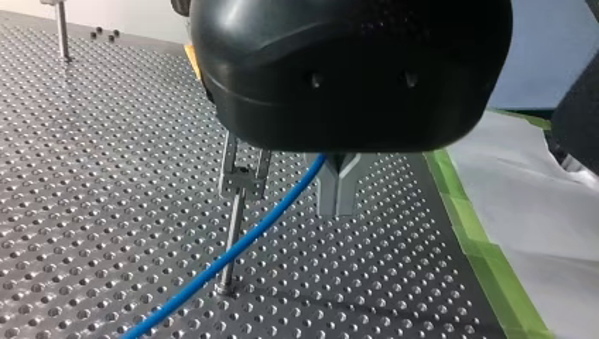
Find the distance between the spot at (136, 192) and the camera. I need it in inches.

17.3 inches from the camera.

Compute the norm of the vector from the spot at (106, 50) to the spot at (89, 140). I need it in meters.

It's about 0.283 meters.

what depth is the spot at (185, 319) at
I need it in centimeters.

The camera is 33.2 centimeters from the spot at (185, 319).

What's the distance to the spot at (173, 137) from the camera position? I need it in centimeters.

Roughly 53.6 centimeters from the viewpoint.

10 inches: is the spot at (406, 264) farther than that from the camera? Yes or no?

Yes

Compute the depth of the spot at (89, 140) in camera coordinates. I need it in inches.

19.4 inches from the camera.

